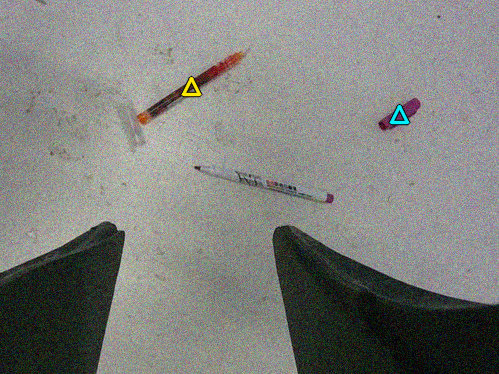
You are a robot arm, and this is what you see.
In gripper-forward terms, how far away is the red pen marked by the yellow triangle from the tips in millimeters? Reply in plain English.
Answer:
The gripper's remaining advance to be level with the red pen marked by the yellow triangle is 188 mm.
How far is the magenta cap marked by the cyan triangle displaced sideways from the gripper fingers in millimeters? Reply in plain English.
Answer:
The left/right displacement of the magenta cap marked by the cyan triangle relative to the tool tip is 193 mm to the right.
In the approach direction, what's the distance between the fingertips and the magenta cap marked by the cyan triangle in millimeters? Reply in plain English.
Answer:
Depth-wise, along the approach, the magenta cap marked by the cyan triangle lies in front of the fingers by 180 mm.
